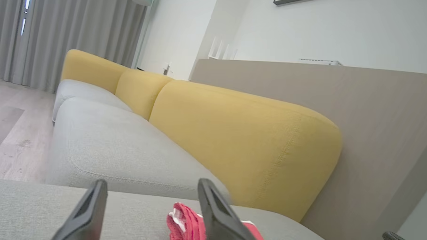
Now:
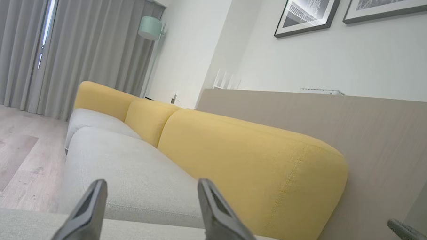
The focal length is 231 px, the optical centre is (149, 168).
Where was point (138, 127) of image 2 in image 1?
[129, 99]
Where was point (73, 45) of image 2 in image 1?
[58, 10]
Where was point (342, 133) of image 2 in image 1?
[338, 105]
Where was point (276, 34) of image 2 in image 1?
[276, 0]
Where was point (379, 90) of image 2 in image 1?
[378, 62]
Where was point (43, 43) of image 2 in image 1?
[26, 7]
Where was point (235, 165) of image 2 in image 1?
[228, 137]
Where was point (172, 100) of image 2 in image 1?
[165, 71]
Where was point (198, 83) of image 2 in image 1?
[192, 53]
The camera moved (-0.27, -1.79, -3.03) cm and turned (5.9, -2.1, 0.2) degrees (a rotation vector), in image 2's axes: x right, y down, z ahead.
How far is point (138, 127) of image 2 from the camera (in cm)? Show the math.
In image 1: (129, 99)
Lens distortion: small
Corrected for the turn = (129, 99) rotated by (-5.9, 2.1, -0.2) degrees = (138, 124)
Shift in y = 124 - 127 = -3 px, too small to triangulate
Estimated depth: about 220.7 cm
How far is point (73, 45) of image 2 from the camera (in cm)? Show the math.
In image 1: (58, 10)
Lens distortion: too large to triangulate
Estimated depth: about 315.8 cm
